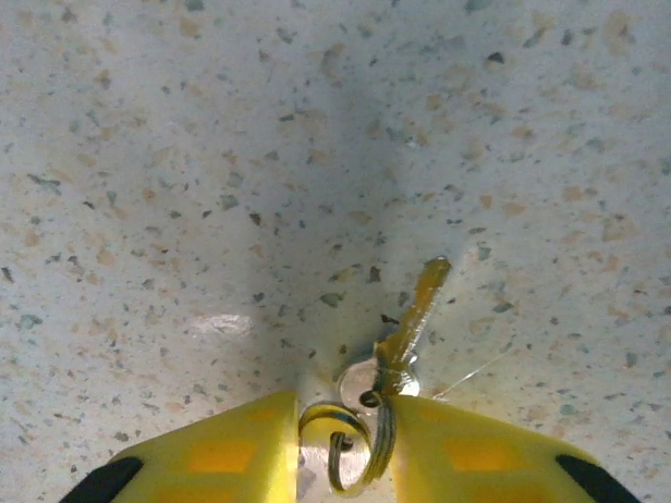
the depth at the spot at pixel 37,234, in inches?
About 3.4 inches

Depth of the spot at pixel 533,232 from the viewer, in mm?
About 72 millimetres

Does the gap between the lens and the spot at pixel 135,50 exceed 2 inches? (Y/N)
Y

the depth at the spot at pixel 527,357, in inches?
About 3.2 inches

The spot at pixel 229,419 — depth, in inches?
About 3.0 inches

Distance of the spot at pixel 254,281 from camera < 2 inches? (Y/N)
N

